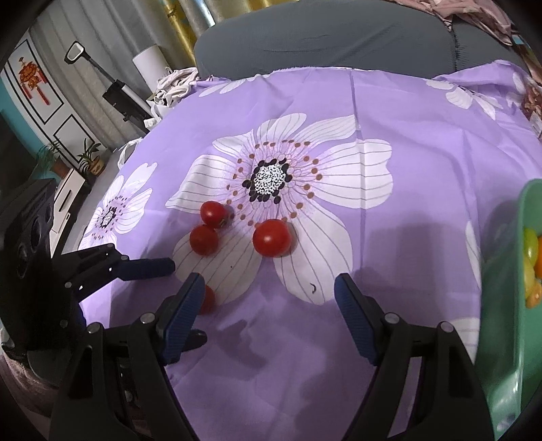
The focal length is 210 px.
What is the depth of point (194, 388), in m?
0.117
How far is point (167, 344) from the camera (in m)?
0.063
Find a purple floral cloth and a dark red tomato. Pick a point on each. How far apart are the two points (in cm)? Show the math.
Purple floral cloth: pixel (388, 175), depth ≈ 15.9 cm
Dark red tomato: pixel (271, 237), depth ≈ 16.2 cm
Offset across the image ≈ 11.6 cm
Depth offset = 16.2 - 15.9 = 0.3 cm
Distance = √(offset across the image² + depth offset²) = √(11.6² + 0.3²) = 11.6 cm
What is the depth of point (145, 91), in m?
1.035
